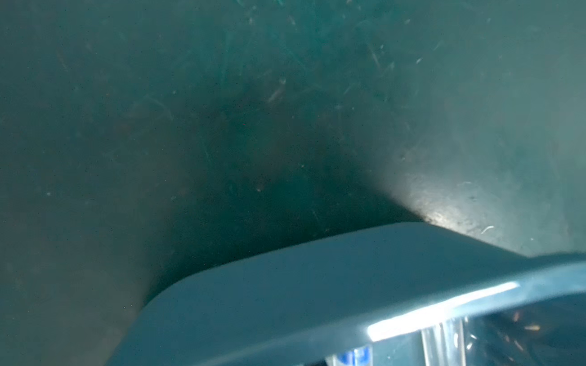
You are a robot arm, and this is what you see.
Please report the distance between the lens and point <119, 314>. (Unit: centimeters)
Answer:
11cm
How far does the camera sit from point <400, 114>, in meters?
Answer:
0.11m
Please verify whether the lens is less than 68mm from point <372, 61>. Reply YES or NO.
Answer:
NO
